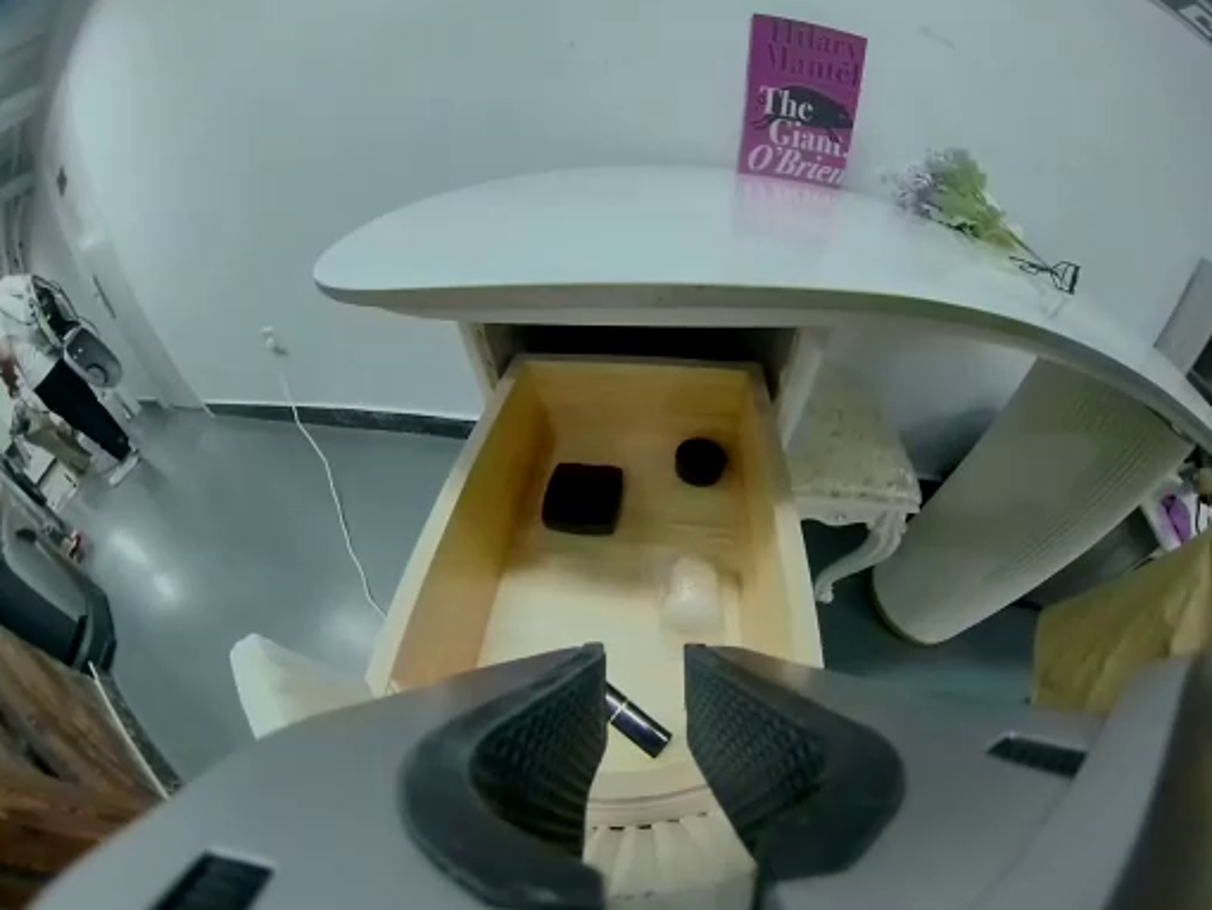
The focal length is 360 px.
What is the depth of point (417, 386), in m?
0.981
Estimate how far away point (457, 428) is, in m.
1.070
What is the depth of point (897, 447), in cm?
51.2
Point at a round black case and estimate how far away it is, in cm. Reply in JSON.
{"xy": [704, 462], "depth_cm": 33.5}
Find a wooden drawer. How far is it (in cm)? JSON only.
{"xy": [450, 559], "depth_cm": 20.0}
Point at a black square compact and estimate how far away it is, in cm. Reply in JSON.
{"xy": [583, 495], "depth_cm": 31.0}
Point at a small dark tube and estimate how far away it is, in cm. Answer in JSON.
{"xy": [635, 723], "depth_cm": 20.5}
